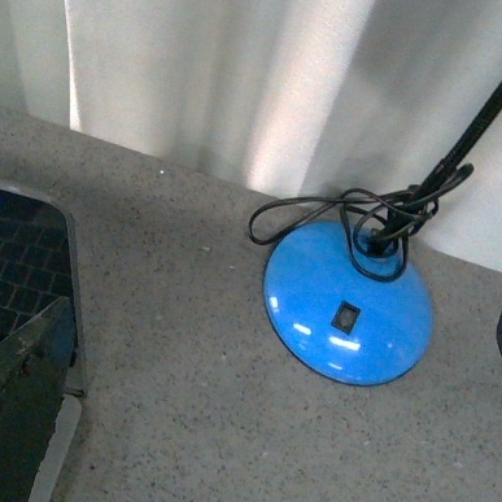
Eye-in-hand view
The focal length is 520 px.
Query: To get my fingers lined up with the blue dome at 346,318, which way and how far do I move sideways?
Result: Right 2.9 inches
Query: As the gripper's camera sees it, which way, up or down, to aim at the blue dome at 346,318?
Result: Down
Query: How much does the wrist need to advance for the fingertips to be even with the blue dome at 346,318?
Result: 8.0 inches
